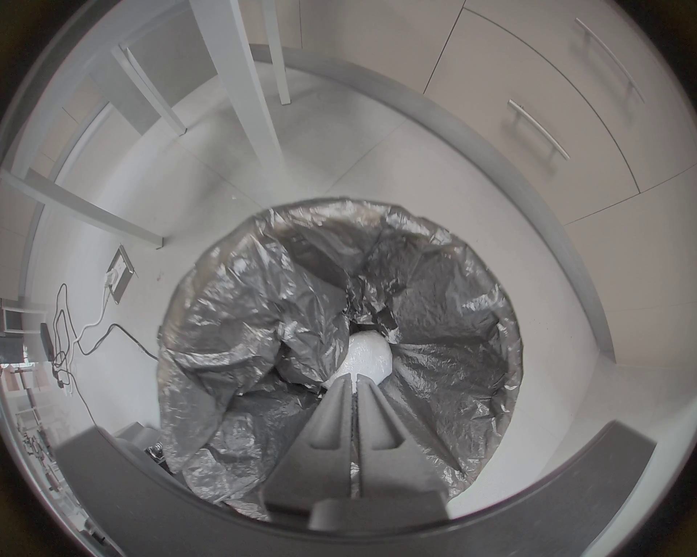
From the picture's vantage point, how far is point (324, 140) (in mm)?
382

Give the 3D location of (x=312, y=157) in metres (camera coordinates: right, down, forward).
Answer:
(-0.080, -0.273, 0.372)

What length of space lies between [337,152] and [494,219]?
16.65 inches

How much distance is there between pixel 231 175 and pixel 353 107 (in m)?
0.372

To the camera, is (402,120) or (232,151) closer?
(232,151)

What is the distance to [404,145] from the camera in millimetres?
400

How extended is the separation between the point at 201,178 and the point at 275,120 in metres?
0.240

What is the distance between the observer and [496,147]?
0.961 feet

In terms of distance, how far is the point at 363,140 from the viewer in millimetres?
391

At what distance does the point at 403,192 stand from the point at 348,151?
0.524ft

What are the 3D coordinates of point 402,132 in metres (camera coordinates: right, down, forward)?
(0.142, -0.387, 0.407)

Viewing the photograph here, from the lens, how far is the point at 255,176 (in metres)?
0.350

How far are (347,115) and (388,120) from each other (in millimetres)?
113

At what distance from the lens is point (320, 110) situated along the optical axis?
1.305ft

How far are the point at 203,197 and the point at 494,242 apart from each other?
68.7cm

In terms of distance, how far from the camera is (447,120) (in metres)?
0.356

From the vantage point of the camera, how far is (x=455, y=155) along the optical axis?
1.356 feet

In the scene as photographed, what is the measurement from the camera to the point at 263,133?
0.504 feet

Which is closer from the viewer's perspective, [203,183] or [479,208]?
[203,183]

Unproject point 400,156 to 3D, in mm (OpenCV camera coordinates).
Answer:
(125, -294, 393)

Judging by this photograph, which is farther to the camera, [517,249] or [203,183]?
[517,249]
